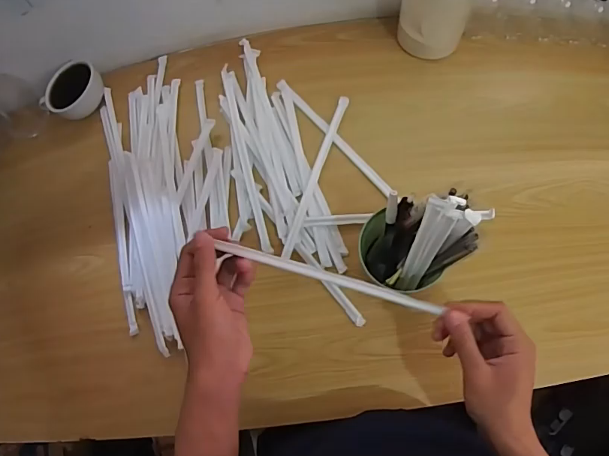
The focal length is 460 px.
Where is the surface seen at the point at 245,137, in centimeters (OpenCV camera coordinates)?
(-7.9, -12.0, 59.8)

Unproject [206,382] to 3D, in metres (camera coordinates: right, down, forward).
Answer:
(-0.088, 0.129, 0.375)

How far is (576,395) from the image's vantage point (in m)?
1.151

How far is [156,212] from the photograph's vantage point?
578mm

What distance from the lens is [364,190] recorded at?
1.860ft

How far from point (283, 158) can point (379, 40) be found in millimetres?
227

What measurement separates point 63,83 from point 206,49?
220 millimetres

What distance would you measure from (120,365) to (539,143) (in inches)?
25.26

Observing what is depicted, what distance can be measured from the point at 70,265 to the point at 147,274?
6.18 inches

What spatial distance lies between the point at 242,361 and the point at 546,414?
1.142m

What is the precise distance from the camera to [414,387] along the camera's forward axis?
0.514 m

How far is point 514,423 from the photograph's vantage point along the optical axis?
340 mm

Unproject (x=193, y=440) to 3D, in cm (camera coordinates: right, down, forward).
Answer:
(-10.3, 17.8, 36.3)

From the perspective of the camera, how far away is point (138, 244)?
57.9 cm

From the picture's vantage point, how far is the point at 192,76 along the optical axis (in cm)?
64.2

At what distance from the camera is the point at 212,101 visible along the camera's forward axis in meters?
0.620

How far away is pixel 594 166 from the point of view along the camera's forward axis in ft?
1.802
